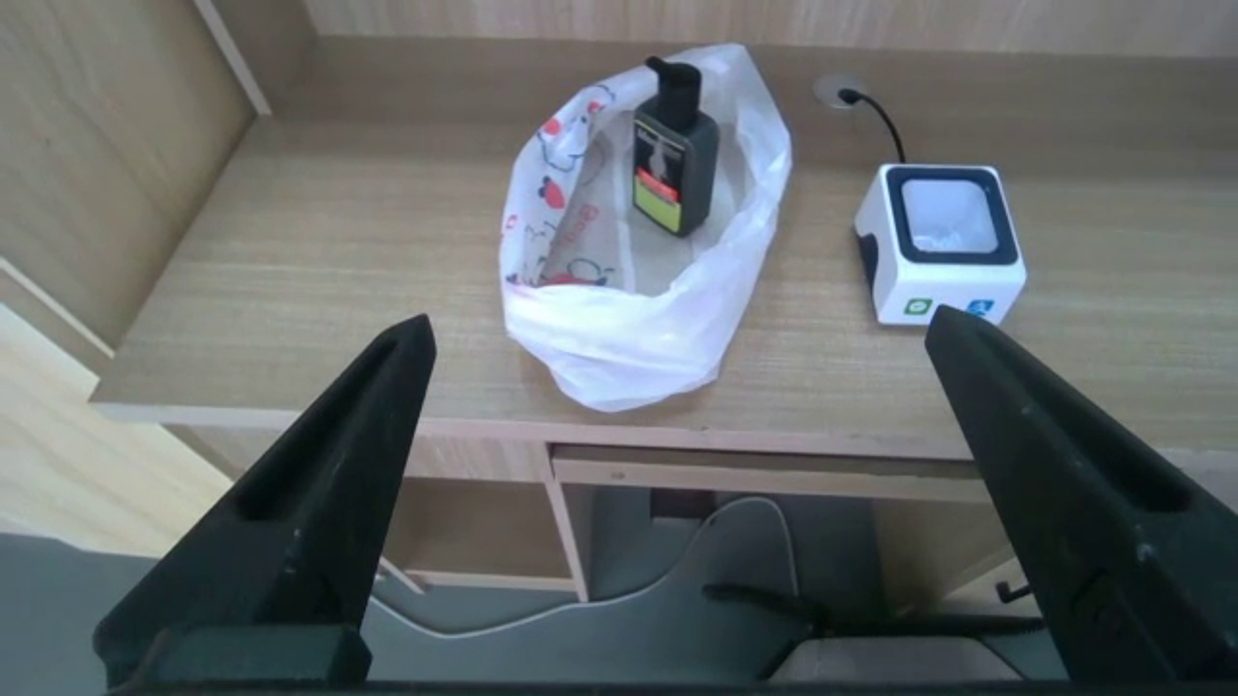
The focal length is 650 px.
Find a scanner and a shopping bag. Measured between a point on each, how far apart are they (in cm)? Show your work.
Scanner: pixel (937, 244), depth ≈ 46.3 cm
Shopping bag: pixel (619, 308), depth ≈ 39.0 cm
Offset across the image ≈ 23.5 cm
Depth offset = 46.3 − 39.0 = 7.3 cm
Straight-line distance = √(offset across the image² + depth offset²) = √(23.5² + 7.3²) = 24.6 cm
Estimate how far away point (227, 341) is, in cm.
48.5
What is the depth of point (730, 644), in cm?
102.8
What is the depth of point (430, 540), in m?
0.998
